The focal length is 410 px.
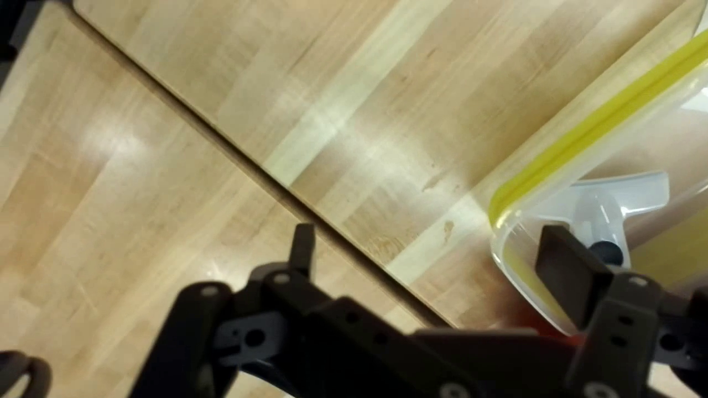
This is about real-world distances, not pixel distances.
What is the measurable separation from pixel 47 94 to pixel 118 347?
249 mm

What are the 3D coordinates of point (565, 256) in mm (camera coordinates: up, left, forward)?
(-20, -73, 142)

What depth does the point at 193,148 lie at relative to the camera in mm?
322

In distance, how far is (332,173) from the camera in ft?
1.029

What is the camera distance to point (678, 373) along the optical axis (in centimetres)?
11.7

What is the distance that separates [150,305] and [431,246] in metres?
0.268

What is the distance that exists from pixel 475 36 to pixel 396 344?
0.800ft

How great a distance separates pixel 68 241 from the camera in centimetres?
36.7

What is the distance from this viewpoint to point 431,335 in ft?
0.321

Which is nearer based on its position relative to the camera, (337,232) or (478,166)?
(478,166)

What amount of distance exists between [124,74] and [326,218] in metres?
0.188

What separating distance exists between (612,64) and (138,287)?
0.424 meters

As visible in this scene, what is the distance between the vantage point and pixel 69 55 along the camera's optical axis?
30.6cm

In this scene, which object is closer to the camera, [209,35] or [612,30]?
[612,30]

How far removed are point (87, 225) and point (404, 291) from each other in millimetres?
285

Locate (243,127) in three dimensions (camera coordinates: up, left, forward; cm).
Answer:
(5.5, 8.5, 31.0)

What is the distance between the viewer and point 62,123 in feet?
1.073

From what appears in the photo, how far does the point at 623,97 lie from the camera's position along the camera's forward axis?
25.2cm

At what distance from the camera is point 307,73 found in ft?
0.952

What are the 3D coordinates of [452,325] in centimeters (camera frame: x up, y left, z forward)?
(-11.0, -8.5, 35.2)

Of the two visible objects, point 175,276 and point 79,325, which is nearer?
point 175,276

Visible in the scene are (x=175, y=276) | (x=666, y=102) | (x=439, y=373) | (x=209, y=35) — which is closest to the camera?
(x=439, y=373)

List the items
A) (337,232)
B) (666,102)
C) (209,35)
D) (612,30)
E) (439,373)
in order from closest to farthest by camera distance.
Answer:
1. (439,373)
2. (666,102)
3. (612,30)
4. (209,35)
5. (337,232)
